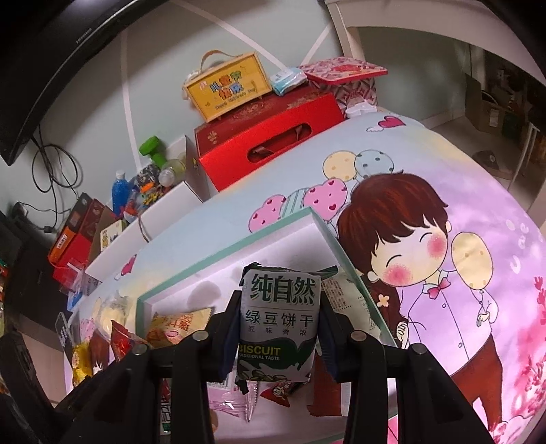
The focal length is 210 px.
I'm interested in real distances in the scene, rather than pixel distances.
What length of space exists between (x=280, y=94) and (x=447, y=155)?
0.407m

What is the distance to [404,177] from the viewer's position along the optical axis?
0.739 ft

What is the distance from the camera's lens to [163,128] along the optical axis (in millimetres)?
513

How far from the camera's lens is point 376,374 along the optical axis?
0.174ft

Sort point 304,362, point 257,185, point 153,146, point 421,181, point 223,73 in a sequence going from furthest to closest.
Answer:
point 153,146
point 223,73
point 257,185
point 421,181
point 304,362

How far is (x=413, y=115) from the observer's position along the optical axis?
750 millimetres

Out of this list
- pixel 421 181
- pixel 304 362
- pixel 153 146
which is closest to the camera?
pixel 304 362

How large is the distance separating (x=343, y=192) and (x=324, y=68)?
41.4 cm

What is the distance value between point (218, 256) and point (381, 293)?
7.54 inches

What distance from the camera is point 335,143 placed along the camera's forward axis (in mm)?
313

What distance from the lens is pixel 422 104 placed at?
711 mm

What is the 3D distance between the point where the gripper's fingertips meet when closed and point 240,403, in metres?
0.118

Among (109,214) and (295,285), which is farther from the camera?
(109,214)

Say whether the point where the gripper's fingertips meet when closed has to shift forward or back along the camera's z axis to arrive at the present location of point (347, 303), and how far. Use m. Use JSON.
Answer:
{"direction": "forward", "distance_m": 0.032}

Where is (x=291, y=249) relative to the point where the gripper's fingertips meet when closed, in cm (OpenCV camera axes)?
(1.6, -2.7, 11.9)

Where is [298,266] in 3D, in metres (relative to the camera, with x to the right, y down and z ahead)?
(0.024, 0.029, 0.233)

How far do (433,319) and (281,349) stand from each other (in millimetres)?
150

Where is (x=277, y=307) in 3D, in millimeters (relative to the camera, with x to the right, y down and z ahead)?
(0, 32, 98)

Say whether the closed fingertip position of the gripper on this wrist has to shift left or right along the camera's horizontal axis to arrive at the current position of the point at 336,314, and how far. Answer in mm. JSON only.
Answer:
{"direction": "right", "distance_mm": 27}

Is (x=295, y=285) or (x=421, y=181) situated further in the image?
(x=421, y=181)

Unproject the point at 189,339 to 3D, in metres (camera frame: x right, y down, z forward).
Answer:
(-0.035, 0.039, 0.071)

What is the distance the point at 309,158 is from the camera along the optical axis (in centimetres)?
31.9

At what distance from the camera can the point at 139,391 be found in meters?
0.042

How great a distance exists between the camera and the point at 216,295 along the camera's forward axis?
9.84 inches

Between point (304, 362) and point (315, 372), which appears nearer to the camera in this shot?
point (304, 362)

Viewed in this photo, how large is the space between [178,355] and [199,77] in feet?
1.839

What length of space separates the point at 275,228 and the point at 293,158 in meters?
0.158
